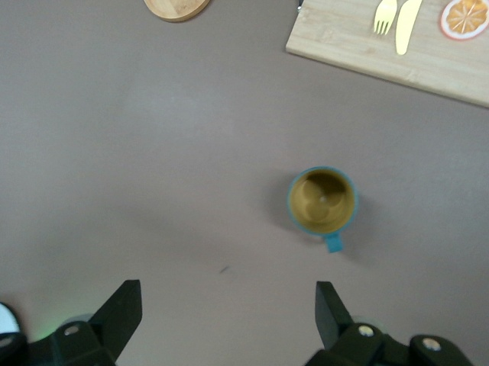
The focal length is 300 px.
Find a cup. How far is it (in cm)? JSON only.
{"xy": [322, 196], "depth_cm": 44.4}
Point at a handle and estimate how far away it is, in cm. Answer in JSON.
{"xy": [333, 242], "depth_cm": 35.8}
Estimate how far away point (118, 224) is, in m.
0.53
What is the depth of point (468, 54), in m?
0.39
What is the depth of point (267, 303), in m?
0.46
